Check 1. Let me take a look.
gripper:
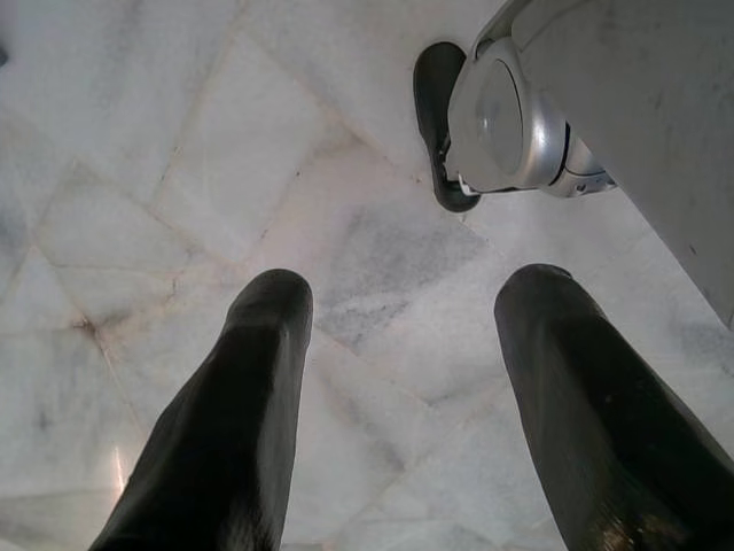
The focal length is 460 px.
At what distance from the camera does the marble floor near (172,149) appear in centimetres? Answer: 57.9cm
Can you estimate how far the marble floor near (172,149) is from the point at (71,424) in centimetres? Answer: 49.1cm
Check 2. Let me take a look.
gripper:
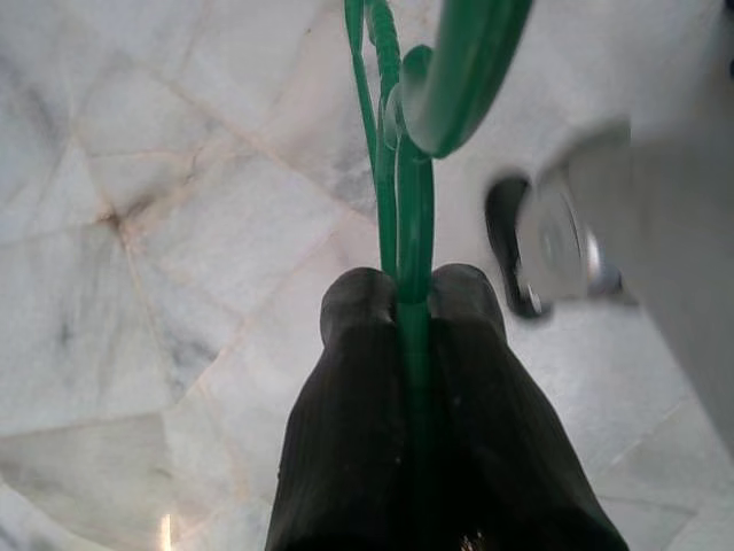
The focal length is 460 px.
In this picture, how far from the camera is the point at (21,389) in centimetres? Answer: 76.9cm
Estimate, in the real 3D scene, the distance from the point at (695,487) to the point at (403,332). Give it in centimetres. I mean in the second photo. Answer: 75.1cm
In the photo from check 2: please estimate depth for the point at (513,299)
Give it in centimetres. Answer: 60.8cm
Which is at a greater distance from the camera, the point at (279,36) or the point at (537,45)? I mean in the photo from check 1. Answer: the point at (279,36)
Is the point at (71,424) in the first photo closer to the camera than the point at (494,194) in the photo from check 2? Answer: nope
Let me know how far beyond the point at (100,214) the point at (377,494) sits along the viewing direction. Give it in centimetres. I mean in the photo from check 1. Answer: 14.9cm
